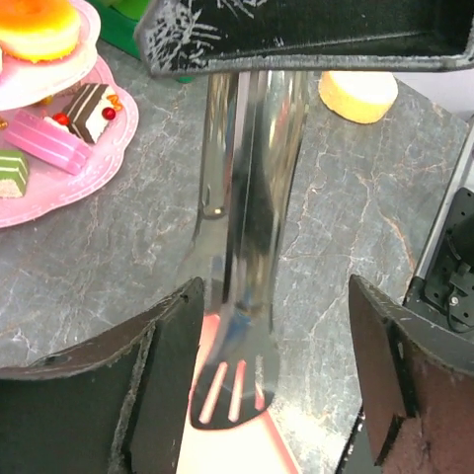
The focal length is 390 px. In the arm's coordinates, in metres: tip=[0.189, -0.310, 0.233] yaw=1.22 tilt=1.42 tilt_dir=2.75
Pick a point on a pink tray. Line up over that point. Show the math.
Pink tray: at (51, 190)
Going straight down, the gripper lands at: (275, 289)
Error right in the picture ≈ -0.169 m
Error up in the picture ≈ 0.171 m
Picture right, in the arm's axes = (cos(yaw), sin(yaw)) = (cos(1.22), sin(1.22)) = (0.344, 0.939)
Picture up, in the arm's axes = (-sin(yaw), cos(yaw)) = (-0.939, 0.344)
Move = error right × picture right + error up × picture up = -0.169 × (0.344, 0.939) + 0.171 × (-0.939, 0.344) = (-0.219, -0.100) m
Target = tip + move = (0.189, -0.310) + (-0.219, -0.100) = (-0.030, -0.410) m
Length of the move = √((-0.219)² + (-0.100)²) = 0.241 m
Lined up before the move (within 0.02 m)? 0.241 ≥ 0.02, so no
